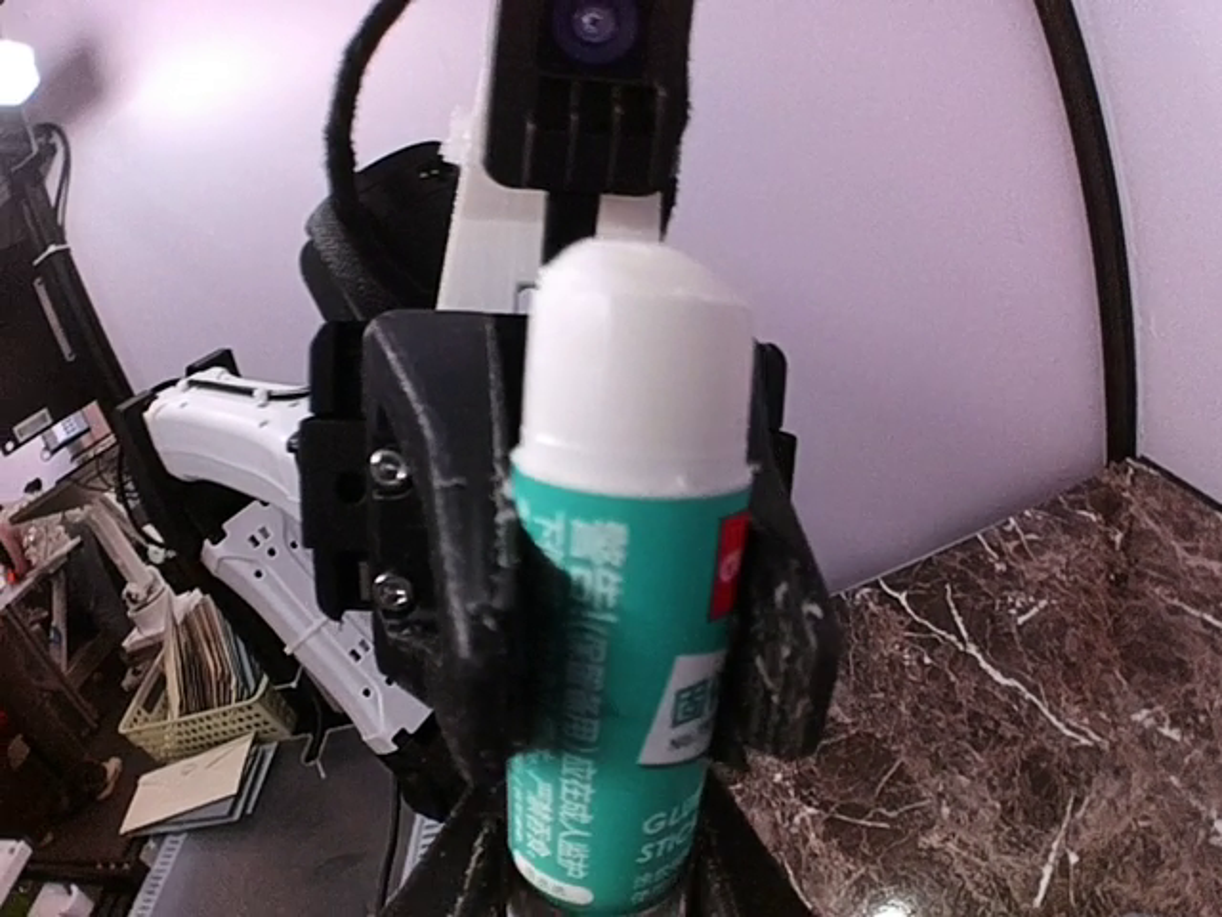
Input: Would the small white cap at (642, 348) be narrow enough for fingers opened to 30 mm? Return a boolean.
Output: True
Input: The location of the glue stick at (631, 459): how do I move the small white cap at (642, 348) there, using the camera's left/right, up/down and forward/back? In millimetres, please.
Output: left: 1 / down: 9 / forward: 1
